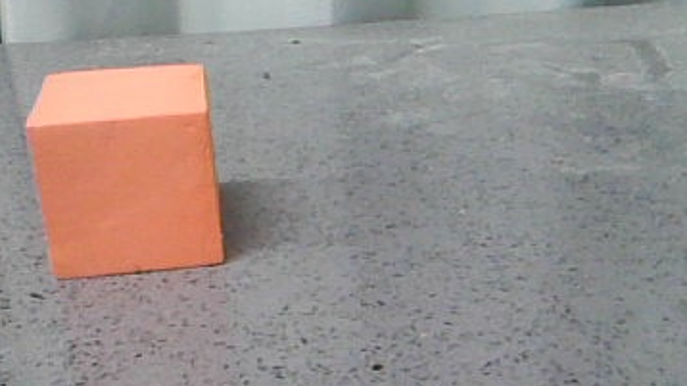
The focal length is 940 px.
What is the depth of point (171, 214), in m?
0.333
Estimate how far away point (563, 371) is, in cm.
27.4
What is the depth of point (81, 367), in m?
0.289
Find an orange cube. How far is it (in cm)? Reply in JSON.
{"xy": [119, 137], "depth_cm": 31.9}
